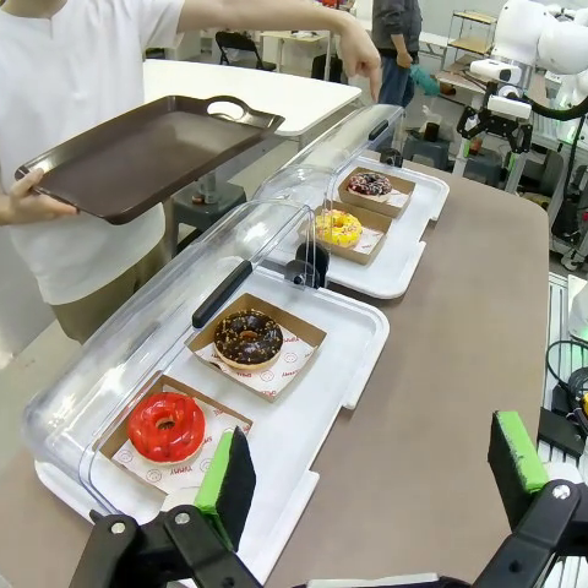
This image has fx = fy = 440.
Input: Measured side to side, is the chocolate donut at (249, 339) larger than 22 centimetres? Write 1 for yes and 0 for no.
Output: 0
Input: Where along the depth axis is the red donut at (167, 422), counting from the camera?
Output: around 47.3 centimetres
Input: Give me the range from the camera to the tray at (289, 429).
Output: around 51.8 centimetres
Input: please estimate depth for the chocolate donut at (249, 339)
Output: around 57.9 centimetres
